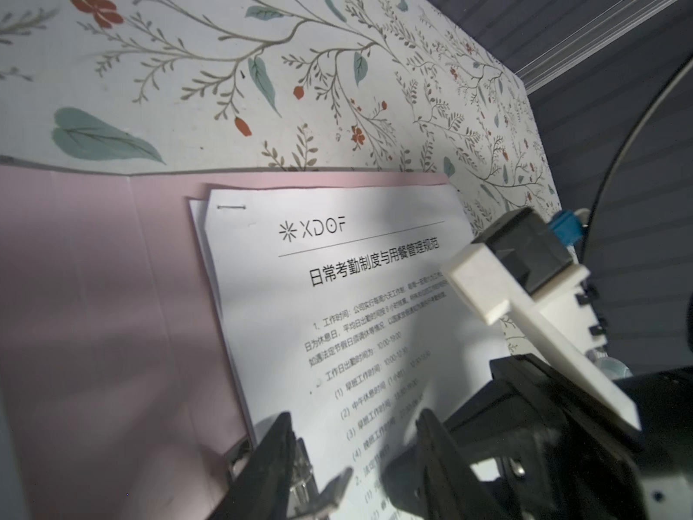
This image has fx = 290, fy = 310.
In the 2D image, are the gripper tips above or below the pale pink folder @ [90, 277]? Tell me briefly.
The gripper tips appear below the pale pink folder @ [90, 277] in the 2D image.
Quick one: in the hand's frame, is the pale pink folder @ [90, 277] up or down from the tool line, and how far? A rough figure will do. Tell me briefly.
Shift 0.04m up to line up.
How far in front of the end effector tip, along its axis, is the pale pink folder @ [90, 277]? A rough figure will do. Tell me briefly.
About 0.02m, forward only.
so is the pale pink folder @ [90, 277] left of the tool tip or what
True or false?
True.
